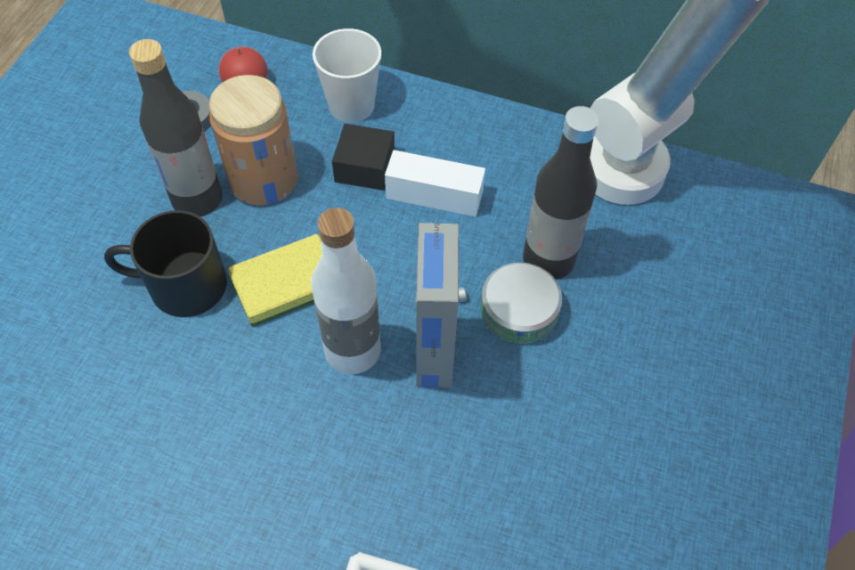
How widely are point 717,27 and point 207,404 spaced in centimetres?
60.9

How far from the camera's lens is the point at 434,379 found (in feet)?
2.943

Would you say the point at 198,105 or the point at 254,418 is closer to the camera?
the point at 254,418

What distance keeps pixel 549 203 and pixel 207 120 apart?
46.0 centimetres

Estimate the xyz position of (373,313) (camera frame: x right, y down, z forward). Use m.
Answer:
(-0.051, 0.027, 0.842)

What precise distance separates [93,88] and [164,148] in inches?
11.01

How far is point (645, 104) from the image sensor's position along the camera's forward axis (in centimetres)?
91.5

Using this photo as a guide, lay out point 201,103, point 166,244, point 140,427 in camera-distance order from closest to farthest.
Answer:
point 140,427, point 166,244, point 201,103

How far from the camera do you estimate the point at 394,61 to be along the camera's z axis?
161.2 cm

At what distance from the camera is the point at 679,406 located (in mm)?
905

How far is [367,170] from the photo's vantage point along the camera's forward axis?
1.017 metres

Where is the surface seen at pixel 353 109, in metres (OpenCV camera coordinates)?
(-0.091, -0.213, 1.075)

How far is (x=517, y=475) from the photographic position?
0.865 m

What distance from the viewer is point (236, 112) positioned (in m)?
0.923

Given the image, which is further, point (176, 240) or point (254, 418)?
point (176, 240)

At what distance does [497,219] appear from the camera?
102.4 centimetres

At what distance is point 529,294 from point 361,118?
332 millimetres
